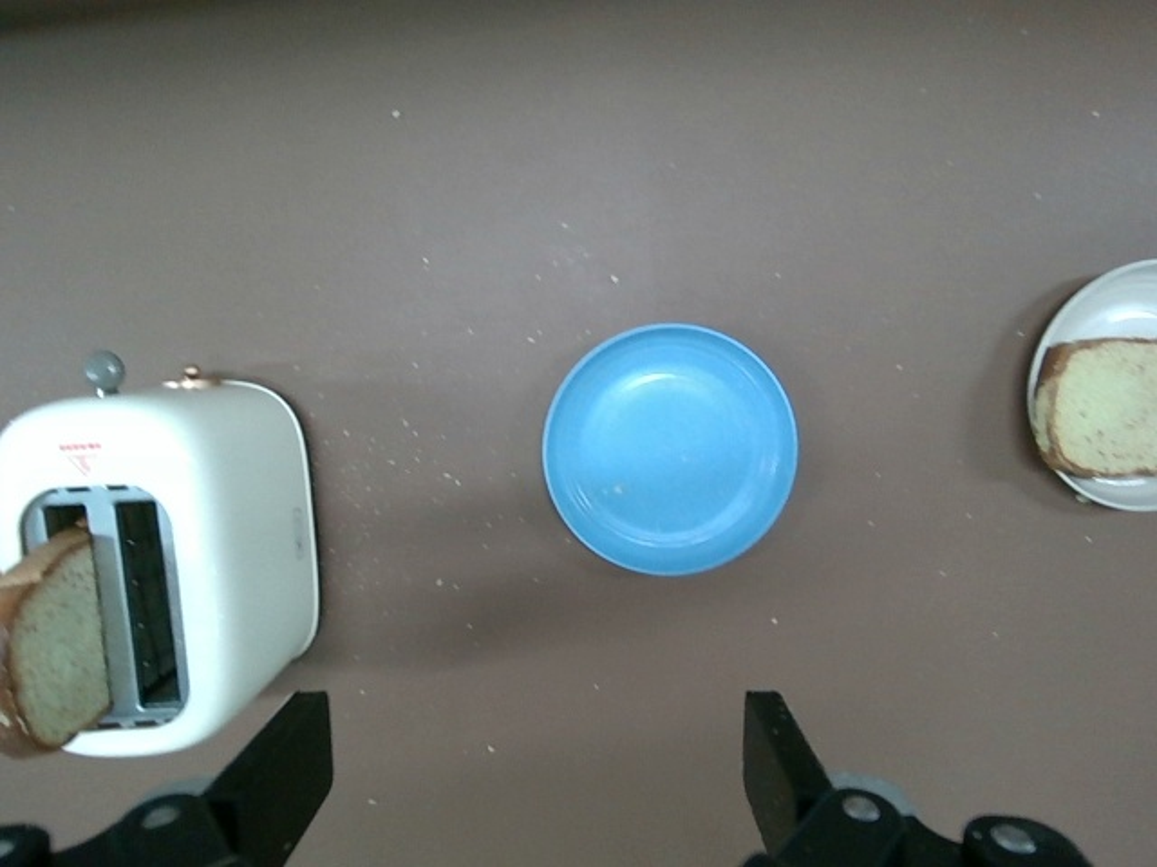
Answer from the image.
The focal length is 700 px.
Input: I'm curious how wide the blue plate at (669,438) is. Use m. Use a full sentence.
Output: The breadth of the blue plate at (669,438) is about 0.199 m.
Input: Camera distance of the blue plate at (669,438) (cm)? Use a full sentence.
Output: The blue plate at (669,438) is at a depth of 56.3 cm.
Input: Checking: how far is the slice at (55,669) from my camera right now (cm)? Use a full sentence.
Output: From the lens, the slice at (55,669) is about 37.6 cm away.
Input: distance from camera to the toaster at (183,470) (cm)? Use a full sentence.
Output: From where the picture was taken, the toaster at (183,470) is about 40.7 cm away.
